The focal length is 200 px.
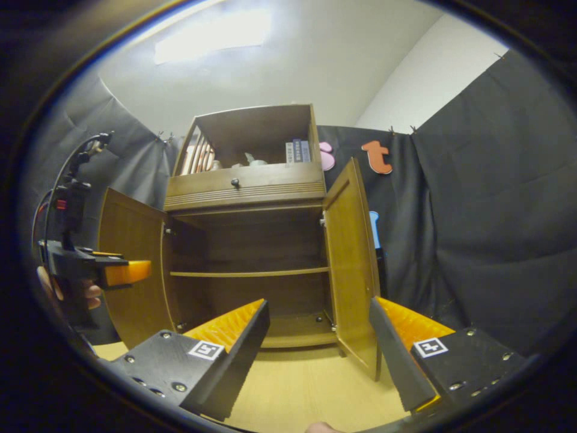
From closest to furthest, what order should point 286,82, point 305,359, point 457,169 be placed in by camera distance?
point 305,359
point 457,169
point 286,82

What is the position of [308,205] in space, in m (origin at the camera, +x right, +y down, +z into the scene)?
(0.061, -0.040, 0.601)

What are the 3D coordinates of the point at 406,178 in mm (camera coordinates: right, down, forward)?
(832, -322, 1171)

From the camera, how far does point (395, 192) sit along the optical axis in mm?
1154

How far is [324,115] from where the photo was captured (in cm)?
244.6

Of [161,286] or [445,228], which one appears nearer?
[161,286]

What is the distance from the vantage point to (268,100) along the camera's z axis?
81.82 inches

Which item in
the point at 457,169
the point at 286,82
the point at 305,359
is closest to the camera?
the point at 305,359

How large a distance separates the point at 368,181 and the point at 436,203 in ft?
1.715

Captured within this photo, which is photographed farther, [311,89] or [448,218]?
[311,89]

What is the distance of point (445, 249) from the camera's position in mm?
921

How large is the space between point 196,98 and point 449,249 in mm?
3008

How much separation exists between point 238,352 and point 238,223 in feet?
2.388

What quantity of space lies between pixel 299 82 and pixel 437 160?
6.276ft

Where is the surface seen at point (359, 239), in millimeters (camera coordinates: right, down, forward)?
(123, 46, 319)

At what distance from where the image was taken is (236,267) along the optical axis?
84.7cm

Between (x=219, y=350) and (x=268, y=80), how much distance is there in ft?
8.399

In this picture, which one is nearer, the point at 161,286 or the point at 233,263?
the point at 161,286

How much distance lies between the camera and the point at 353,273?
0.347 m

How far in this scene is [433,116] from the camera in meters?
0.995

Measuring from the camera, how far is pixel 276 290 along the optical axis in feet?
2.765

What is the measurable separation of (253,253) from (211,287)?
28.7 centimetres

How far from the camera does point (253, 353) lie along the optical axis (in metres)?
0.101
